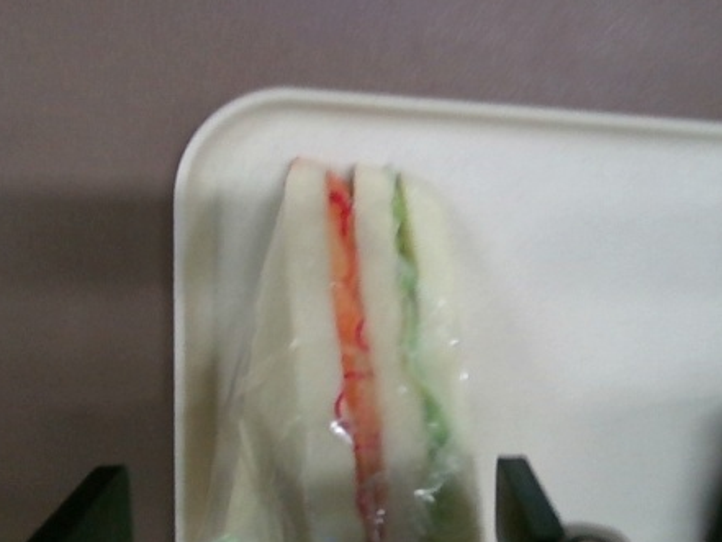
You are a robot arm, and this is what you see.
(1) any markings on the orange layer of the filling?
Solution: Yes, it has thin, curvy red marks along it.
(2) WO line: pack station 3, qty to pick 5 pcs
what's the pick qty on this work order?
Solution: The pick quantity is 5 pcs.
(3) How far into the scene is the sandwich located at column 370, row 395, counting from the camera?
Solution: 16.3cm
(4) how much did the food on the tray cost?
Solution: can't tell from the photo
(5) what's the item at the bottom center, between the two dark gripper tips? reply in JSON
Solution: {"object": "wrapped sandwich"}
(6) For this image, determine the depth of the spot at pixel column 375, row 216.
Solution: 19.1cm
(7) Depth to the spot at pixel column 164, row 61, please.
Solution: 19.8cm
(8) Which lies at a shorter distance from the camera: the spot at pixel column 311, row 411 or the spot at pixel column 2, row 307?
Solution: the spot at pixel column 311, row 411
